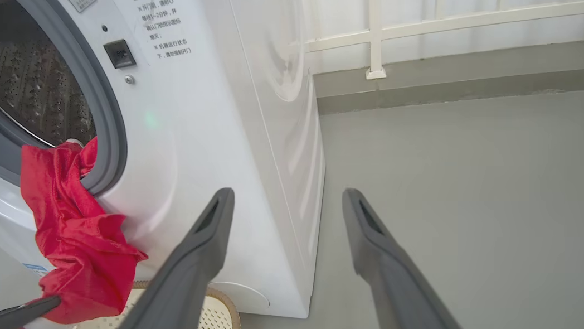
**Is the washing machine at x=202, y=146 more than 50 cm from where the picture was taken?
[A] Yes
[B] No**
B

**Is the spot at x=431, y=4 more than 170 cm from where the picture was taken?
[A] No
[B] Yes**
A

**Is the spot at x=241, y=141 more than 9.7 cm from where the picture was taken?
[A] Yes
[B] No**
A

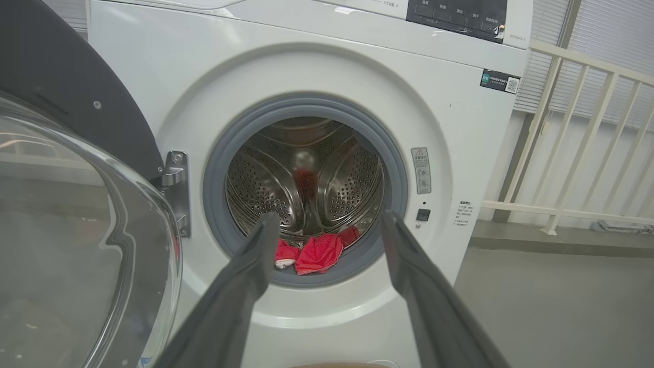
**Is the spot at x=306, y=193 more than 100 cm from where the picture was taken?
[A] Yes
[B] No**
B

**Is the spot at x=321, y=164 more than 91 cm from where the picture was taken?
[A] No
[B] Yes**
A

**Is the drum at x=329, y=217 more than 50 cm from where the picture was taken?
[A] No
[B] Yes**
B

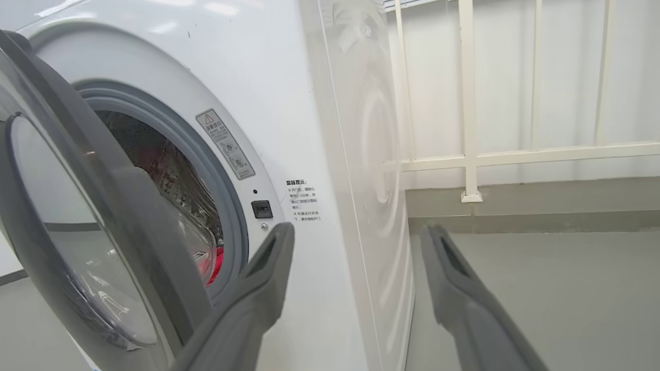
**Is the spot at x=82, y=2 more than 10 cm from where the picture was taken?
[A] No
[B] Yes**
B

**Is the spot at x=333, y=334 more than 20 cm from where the picture was taken?
[A] Yes
[B] No**
A

**Is the spot at x=202, y=70 more than 10 cm from where the picture was taken?
[A] No
[B] Yes**
B

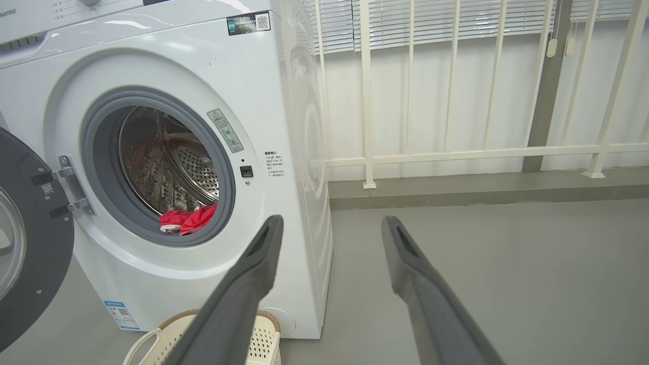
**Is the spot at x=391, y=345 more than 110 cm from where the picture was taken?
[A] Yes
[B] No**
B

**Is the white railing at x=456, y=152 more than 190 cm from where the picture was taken?
[A] No
[B] Yes**
A

**Is the spot at x=385, y=115 more than 200 cm from where the picture was taken?
[A] No
[B] Yes**
A

